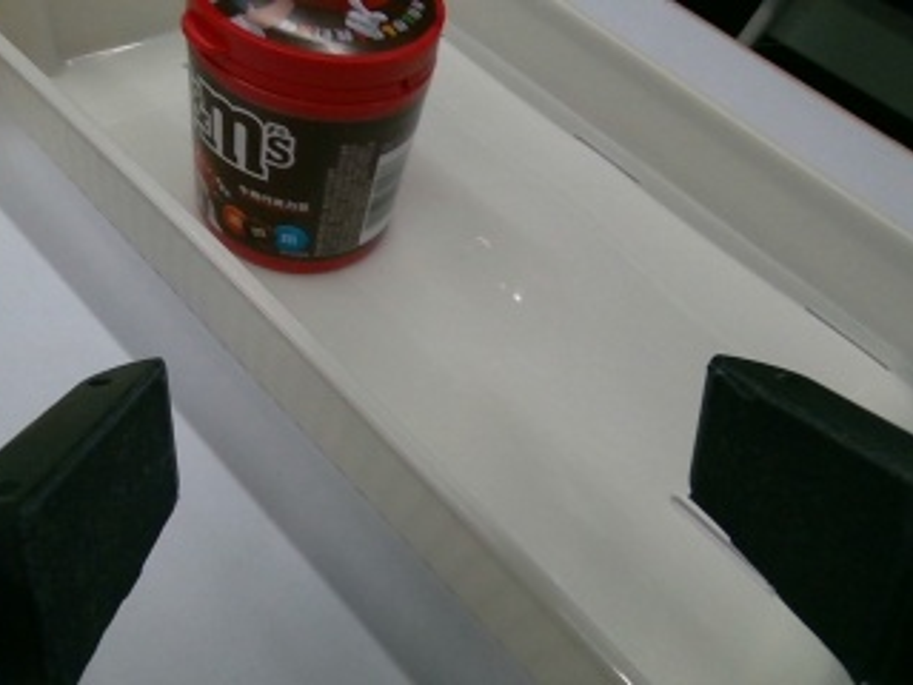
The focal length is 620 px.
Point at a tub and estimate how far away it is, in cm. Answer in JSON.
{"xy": [309, 129], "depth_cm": 15.1}
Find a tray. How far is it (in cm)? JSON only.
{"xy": [203, 286], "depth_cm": 16.4}
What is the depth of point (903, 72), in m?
1.165
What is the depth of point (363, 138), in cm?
15.7
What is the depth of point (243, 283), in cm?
14.3
